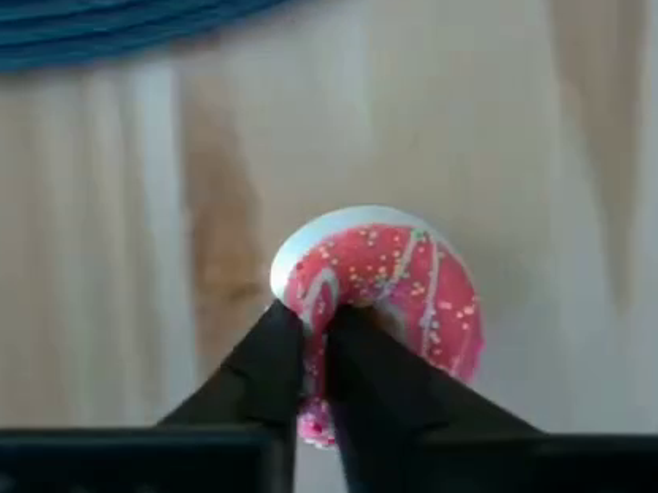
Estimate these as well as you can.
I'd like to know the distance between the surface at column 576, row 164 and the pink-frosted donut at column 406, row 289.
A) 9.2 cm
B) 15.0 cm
A
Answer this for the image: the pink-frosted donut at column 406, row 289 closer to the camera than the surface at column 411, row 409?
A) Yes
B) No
B
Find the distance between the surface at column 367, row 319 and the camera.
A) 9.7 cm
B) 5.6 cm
A
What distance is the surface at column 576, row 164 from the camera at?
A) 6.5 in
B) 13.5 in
A
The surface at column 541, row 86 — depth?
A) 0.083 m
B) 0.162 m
B
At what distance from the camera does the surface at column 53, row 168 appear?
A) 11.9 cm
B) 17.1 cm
A
